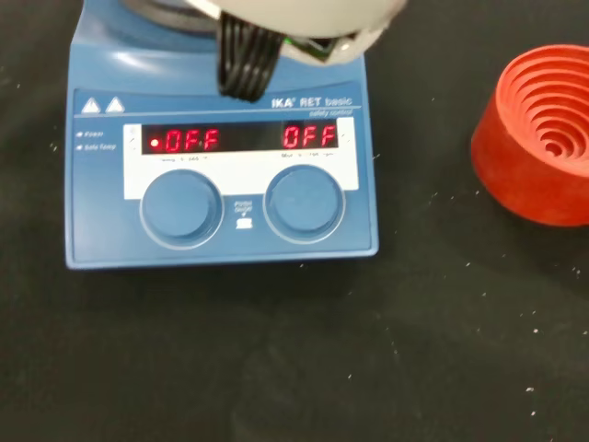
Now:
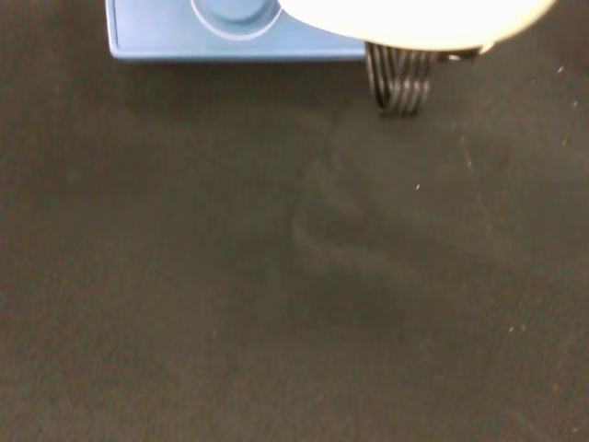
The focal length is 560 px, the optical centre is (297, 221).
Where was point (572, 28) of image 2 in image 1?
[474, 228]
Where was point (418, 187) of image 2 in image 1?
[350, 376]
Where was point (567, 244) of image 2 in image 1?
[491, 428]
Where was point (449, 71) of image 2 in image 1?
[371, 268]
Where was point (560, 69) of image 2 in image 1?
[468, 264]
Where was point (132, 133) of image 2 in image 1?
[82, 333]
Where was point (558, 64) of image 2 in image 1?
[465, 260]
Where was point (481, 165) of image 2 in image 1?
[406, 353]
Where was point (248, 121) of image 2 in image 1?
[192, 318]
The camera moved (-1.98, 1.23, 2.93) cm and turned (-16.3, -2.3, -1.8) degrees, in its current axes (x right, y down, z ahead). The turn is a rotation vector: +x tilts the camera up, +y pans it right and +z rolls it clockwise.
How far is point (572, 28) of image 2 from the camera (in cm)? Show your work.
In image 1: (474, 228)
Lens distortion: small
Corrected for the turn = (474, 228) rotated by (16.3, 2.3, 1.8) degrees = (509, 70)
Parallax in x = 509 - 572 = -63 px
Pixels from centre = 509 - 297 = 212 px
Depth = (focal length * move right - pixels from centre * move ahead) / parallax = (560 * (-1.98) - 212 * 2.93) / (-63) = (-1108.8 - 621.16) / (-63) = -1729.96 / (-63) = 27.5 cm
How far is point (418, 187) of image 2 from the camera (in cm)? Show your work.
In image 1: (350, 376)
Lens distortion: small
Corrected for the turn = (350, 376) rotated by (16.3, 2.3, 1.8) degrees = (368, 215)
Parallax in x = 368 - 418 = -50 px
Pixels from centre = 368 - 297 = 71 px
Depth = (focal length * move right - pixels from centre * move ahead) / parallax = (560 * (-1.98) - 71 * 2.93) / (-50) = (-1108.8 - 208.03) / (-50) = -1316.83 / (-50) = 26.3 cm
